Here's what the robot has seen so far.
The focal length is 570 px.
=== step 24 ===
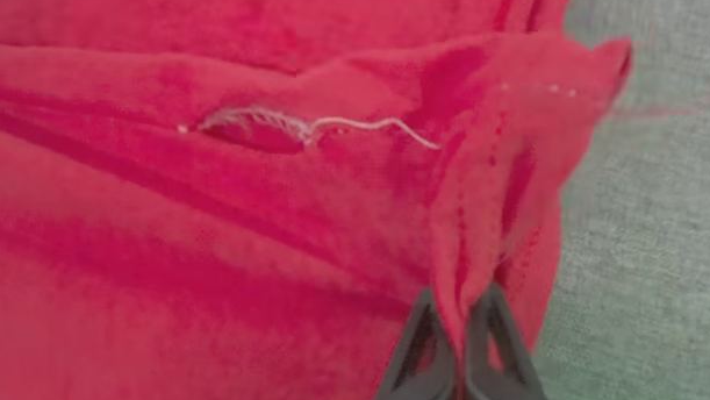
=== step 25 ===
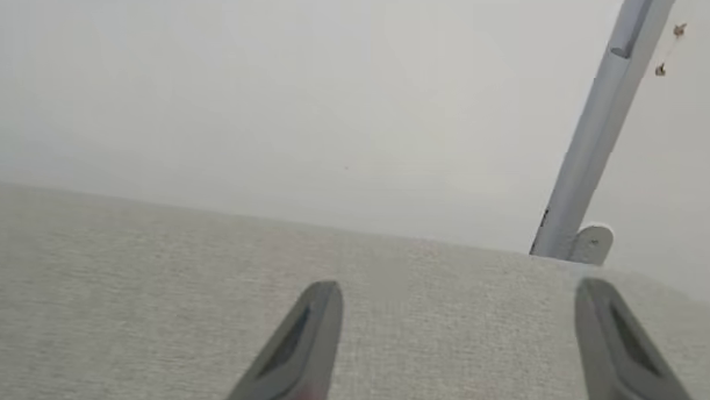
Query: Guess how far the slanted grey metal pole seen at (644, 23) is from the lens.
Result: 45.8 cm
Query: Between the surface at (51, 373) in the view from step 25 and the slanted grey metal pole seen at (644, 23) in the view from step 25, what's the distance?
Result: 47.8 cm
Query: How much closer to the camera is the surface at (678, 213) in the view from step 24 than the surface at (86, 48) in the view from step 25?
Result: 34.8 cm
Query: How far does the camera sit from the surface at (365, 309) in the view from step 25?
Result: 33.4 cm
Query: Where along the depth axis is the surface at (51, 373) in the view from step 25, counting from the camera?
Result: 27.6 cm
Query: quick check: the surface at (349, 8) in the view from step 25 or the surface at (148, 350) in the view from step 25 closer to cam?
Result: the surface at (148, 350) in the view from step 25
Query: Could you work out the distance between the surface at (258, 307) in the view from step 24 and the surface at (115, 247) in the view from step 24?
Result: 3.3 cm
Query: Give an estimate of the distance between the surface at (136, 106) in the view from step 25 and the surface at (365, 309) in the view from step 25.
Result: 28.3 cm
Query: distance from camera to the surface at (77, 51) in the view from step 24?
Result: 13.4 cm
